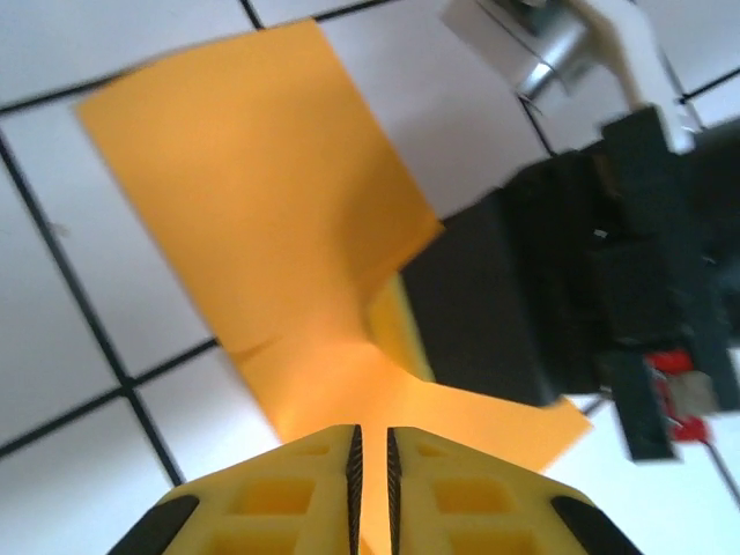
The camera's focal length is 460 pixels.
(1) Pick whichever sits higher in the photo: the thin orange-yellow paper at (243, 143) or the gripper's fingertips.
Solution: The thin orange-yellow paper at (243, 143)
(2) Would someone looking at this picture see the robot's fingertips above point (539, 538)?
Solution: Yes
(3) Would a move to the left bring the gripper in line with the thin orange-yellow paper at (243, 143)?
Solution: Yes
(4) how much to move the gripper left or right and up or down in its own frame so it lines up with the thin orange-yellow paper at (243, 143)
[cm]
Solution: Left: 4.9 centimetres and up: 4.2 centimetres
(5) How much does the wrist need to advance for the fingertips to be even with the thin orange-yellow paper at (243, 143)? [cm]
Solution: Roughly 10.7 centimetres
